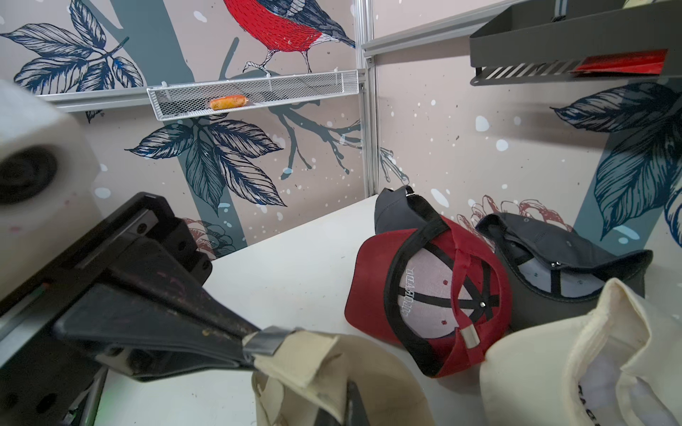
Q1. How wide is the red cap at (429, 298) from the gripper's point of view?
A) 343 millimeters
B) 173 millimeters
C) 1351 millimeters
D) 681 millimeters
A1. B)

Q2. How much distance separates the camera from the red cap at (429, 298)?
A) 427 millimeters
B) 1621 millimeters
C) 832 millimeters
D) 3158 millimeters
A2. A)

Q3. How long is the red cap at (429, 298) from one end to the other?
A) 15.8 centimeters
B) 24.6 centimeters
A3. B)

